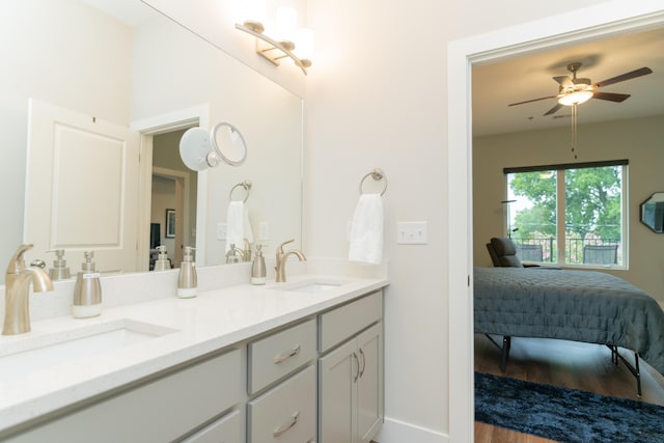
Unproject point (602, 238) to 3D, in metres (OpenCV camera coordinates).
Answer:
(3.97, 0.24, 5.07)

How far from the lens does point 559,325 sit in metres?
2.59

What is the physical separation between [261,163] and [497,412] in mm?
2074

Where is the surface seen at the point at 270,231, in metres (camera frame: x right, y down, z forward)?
(-0.35, 0.06, 1.96)

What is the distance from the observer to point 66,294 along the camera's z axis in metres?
1.04

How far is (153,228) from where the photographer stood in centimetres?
134

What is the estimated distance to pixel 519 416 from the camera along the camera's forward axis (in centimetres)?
208

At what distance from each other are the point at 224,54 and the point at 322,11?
33.5 inches

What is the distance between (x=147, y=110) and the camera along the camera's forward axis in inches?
51.6

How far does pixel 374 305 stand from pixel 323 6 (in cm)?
183

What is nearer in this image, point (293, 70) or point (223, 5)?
point (223, 5)

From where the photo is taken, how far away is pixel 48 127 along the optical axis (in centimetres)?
104

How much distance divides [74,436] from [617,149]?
6.41m

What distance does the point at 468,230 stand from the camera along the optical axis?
168 cm

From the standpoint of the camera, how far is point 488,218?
5.79 m

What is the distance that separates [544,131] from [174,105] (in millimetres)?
5681

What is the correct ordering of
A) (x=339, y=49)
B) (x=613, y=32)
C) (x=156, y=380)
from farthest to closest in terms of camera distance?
(x=339, y=49) > (x=613, y=32) > (x=156, y=380)

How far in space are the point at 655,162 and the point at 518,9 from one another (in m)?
4.74

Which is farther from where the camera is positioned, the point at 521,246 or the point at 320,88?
the point at 521,246

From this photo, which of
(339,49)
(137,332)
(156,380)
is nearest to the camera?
(156,380)

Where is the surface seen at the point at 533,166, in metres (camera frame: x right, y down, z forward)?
(3.18, -0.87, 5.44)

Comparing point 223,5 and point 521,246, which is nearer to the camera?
point 223,5

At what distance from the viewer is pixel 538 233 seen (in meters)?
5.49
